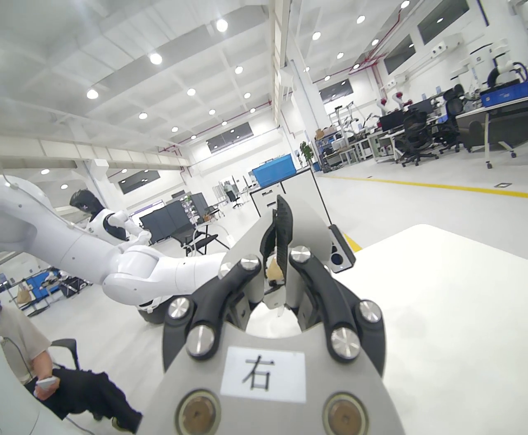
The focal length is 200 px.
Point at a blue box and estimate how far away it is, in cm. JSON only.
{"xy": [281, 168], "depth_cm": 199.5}
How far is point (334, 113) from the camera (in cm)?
705.8
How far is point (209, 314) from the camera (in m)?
0.07
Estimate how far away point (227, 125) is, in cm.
684.8
